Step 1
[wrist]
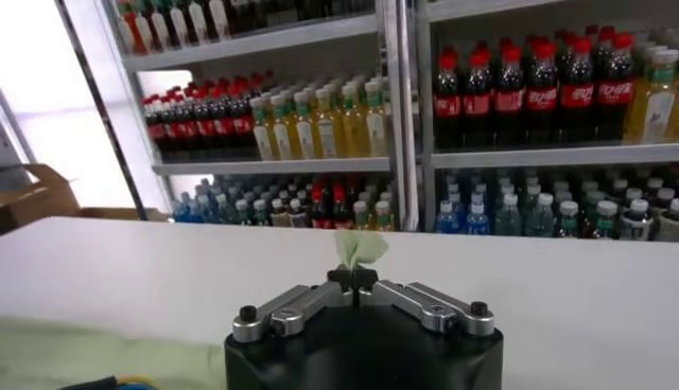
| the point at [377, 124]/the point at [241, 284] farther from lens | the point at [377, 124] |
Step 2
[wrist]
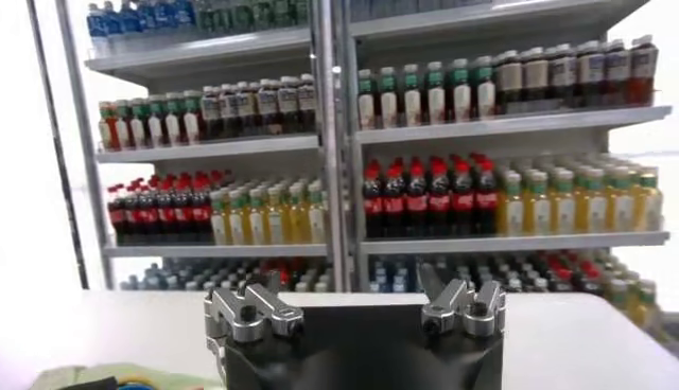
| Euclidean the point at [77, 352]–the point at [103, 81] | 188.0 cm |
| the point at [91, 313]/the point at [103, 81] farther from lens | the point at [103, 81] |
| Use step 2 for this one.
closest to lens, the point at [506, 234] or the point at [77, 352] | the point at [77, 352] |
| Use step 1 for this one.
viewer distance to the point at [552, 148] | 83.0 cm |
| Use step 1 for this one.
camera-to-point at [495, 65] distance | 85.6 cm |
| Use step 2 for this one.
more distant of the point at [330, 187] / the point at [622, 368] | the point at [330, 187] |
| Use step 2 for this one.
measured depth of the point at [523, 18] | 108.2 cm |
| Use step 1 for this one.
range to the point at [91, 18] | 189.3 cm |
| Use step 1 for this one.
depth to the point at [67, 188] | 240.6 cm |
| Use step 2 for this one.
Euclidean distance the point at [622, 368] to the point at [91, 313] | 78.5 cm |
